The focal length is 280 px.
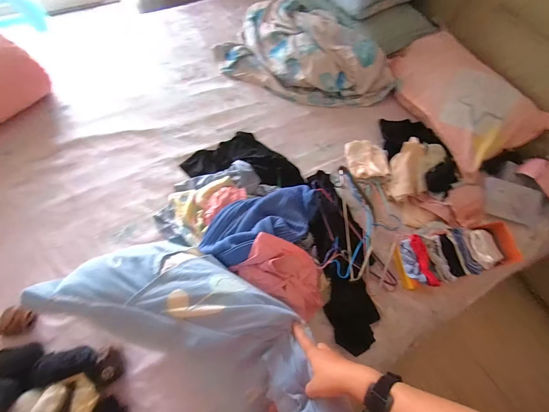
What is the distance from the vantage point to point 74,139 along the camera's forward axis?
3.596 feet

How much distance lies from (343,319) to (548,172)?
97.1cm

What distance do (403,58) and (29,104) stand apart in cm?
158.5

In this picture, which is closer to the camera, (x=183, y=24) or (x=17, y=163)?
(x=17, y=163)

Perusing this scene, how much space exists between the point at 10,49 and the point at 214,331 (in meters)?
1.236

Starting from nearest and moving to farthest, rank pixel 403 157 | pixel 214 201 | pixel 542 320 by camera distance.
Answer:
1. pixel 214 201
2. pixel 403 157
3. pixel 542 320

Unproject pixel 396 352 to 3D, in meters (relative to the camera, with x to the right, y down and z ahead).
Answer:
(0.386, 0.461, 0.867)

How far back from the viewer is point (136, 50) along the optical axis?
1.357 metres

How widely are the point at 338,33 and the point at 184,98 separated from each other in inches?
28.76

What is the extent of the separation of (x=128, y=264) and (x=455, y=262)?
88.5 centimetres

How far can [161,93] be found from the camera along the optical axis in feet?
3.996

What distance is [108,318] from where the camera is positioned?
505 mm

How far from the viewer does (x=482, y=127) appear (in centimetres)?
105.1

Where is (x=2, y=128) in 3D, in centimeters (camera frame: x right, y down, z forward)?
(-98.7, -28.0, 108.7)

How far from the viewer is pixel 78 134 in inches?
43.30

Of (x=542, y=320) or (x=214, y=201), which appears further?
(x=542, y=320)

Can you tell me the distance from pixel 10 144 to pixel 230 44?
38.06 inches

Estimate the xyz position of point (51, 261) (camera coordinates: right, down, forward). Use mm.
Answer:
(-626, 158, 830)

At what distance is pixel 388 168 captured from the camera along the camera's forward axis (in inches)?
41.50

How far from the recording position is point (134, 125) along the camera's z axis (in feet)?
3.775

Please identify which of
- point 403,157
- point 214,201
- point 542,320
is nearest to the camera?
point 214,201

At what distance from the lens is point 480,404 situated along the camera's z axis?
1142 mm
